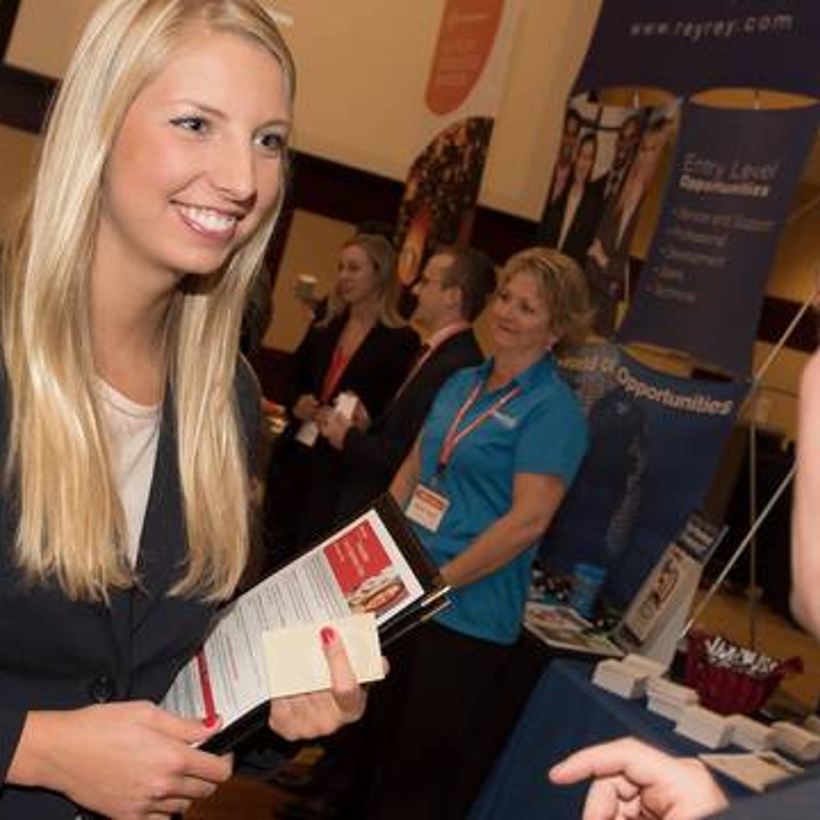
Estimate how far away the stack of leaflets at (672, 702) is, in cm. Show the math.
Endpoints: (647, 684), (696, 705)
Real size ≈ 13.3 cm
Size in the image = √((696 - 647)² + (705 - 684)²) = 53 px
Focal length ≈ 1200 px
Depth = focal length × real size / size in the image = 1200 × 13.3 / 53 = 301.1 cm
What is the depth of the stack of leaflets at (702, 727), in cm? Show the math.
Endpoints: (676, 717), (729, 740)
Real size ≈ 13.5 cm
Size in the image = √((729 - 676)² + (740 - 717)²) = 58 px
Depth = focal length × real size / size in the image = 1200 × 13.5 / 58 = 279.3 cm
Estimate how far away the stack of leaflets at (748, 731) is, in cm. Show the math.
Endpoints: (731, 733), (772, 733)
Real size ≈ 9.8 cm
Size in the image = 772 - 731 = 41 px
Depth = focal length × real size / size in the image = 1200 × 9.8 / 41 = 286.8 cm
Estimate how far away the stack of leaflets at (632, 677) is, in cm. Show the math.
Endpoints: (591, 675), (663, 675)
Real size ≈ 18.4 cm
Size in the image = 663 - 591 = 72 px
Depth = focal length × real size / size in the image = 1200 × 18.4 / 72 = 306.7 cm
